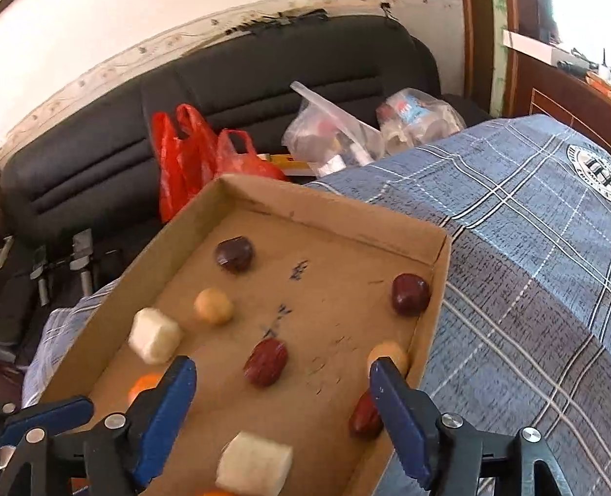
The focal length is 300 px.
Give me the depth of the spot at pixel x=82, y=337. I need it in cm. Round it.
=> 17 cm, roughly.
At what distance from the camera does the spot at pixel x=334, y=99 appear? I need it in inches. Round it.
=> I'd say 36 in.
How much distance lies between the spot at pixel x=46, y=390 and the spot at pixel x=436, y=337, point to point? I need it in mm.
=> Roughly 280 mm in a straight line.
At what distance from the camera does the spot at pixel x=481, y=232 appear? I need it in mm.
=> Approximately 232 mm.
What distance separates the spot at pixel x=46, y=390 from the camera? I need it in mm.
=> It's about 136 mm away.
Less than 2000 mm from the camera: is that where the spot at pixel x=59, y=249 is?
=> Yes
